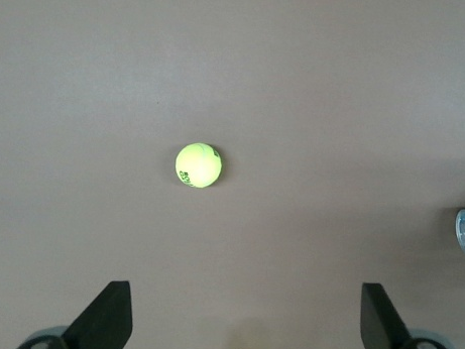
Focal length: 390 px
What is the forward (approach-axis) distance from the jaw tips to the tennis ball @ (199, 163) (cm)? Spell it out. forty-one centimetres
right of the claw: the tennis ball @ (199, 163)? no
